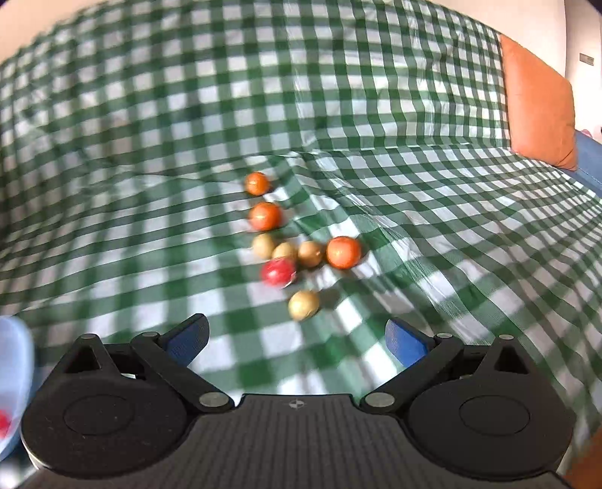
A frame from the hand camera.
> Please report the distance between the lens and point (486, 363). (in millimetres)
Its depth is about 64 millimetres.
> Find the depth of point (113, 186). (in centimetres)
Looks like 41.1 centimetres.
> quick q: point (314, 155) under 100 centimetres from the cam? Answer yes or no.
yes
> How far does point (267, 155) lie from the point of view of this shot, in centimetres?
Depth: 48.0 centimetres.
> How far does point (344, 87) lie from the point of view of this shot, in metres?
I'd estimate 0.502 metres.
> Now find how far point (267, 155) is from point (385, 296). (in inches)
~13.4 inches
